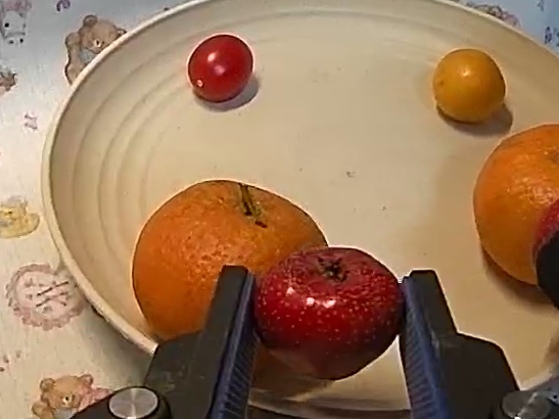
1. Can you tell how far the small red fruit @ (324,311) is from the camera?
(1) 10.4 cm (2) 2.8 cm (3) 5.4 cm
(1)
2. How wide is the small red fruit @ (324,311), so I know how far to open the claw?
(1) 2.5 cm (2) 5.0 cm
(1)
